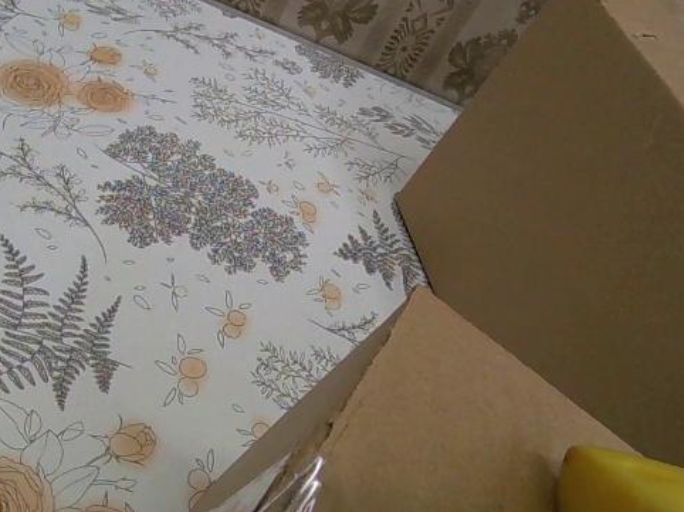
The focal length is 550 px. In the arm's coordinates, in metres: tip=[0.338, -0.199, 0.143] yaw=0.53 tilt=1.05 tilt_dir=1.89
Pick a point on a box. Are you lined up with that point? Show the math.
Box: pixel (442, 464)
Where the gripper would land, going straight down: (272, 483)
Offset right in the picture ≈ 0.026 m
Offset up in the picture ≈ 0.002 m
Picture right, in the arm's axes = (cos(yaw), sin(yaw)) = (cos(0.53), sin(0.53)) = (0.863, 0.506)
Picture up, in the arm's axes = (-sin(yaw), cos(yaw)) = (-0.506, 0.863)
Move = offset right × picture right + offset up × picture up = 0.026 × (0.863, 0.506) + 0.002 × (-0.506, 0.863) = (0.021, 0.015) m
Goal = tip + move = (0.338, -0.199) + (0.021, 0.015) = (0.359, -0.184) m
Length of the move = √(0.021² + 0.015²) = 0.026 m
Lined up (within 0.02 m)? 0.026 ≥ 0.02, so no
